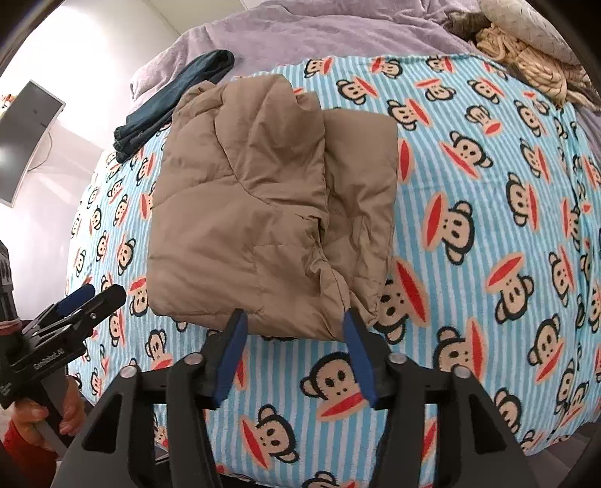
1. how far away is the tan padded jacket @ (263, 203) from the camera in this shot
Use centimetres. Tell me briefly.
Maybe 18.7 centimetres.
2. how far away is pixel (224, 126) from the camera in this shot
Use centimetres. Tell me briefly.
Maybe 20.3 centimetres.
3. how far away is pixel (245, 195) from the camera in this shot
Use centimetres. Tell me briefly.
Maybe 19.0 centimetres.
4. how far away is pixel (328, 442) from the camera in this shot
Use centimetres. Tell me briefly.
Maybe 19.6 centimetres.
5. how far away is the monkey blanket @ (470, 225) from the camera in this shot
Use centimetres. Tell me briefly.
Maybe 21.7 centimetres.
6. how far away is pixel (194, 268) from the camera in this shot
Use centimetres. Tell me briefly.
Maybe 18.5 centimetres.
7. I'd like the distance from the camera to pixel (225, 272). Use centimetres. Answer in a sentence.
It's about 18.0 centimetres away.
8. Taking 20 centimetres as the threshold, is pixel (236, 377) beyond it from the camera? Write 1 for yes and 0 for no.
1
